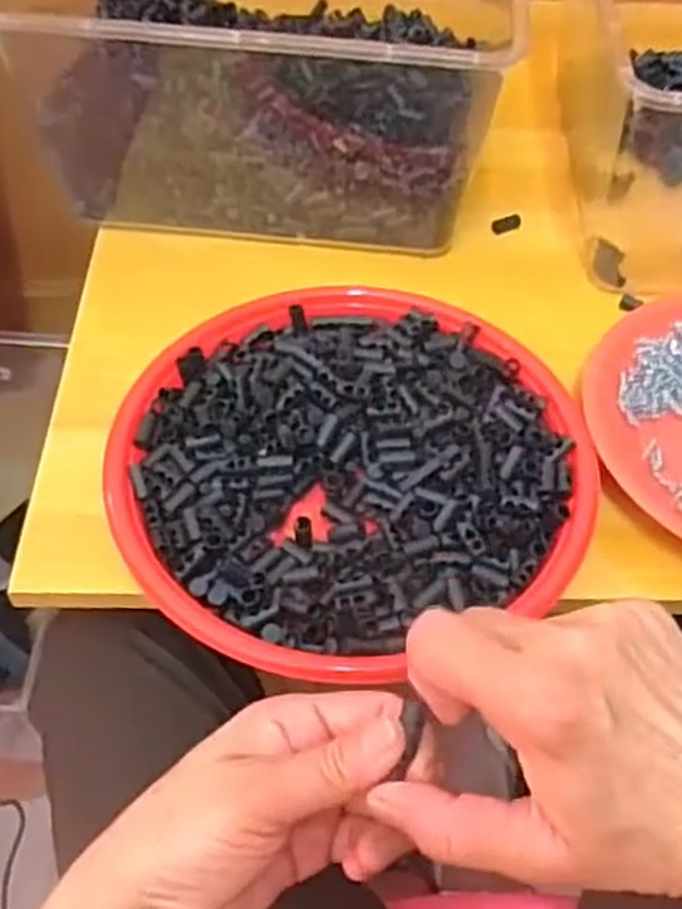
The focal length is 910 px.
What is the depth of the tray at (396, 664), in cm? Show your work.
Endpoints: (101, 485), (598, 485)
True size ~ 25.5 cm
Apparent size = 598 - 101 = 497 px
Distance = focal length * true size / apparent size = 910 * 25.5 / 497 = 46.7 cm
